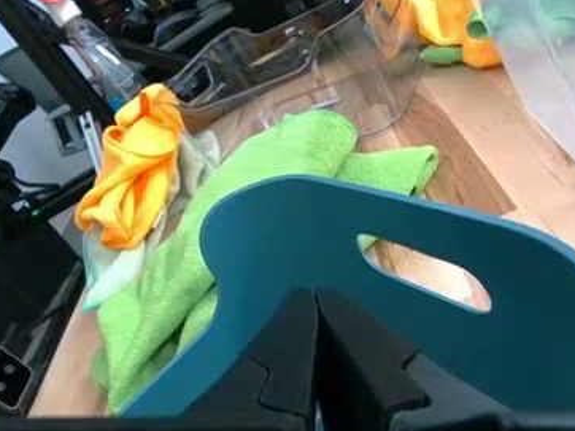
Input: Which direction, right or left, would a camera pan that heads away from the green towel at (156, 315)?
Output: right
Input: Would the green towel at (156, 315) sit on the left once the photo is rotated through 180 degrees?
Output: no
Input: Poking the orange cloth at (124, 202) so it moves toward the image's vertical centre line: right or left side?
Output: left
Input: If the orange cloth at (124, 202) were pushed a little toward the left edge of the frame, would it get farther from the centre?
Output: yes
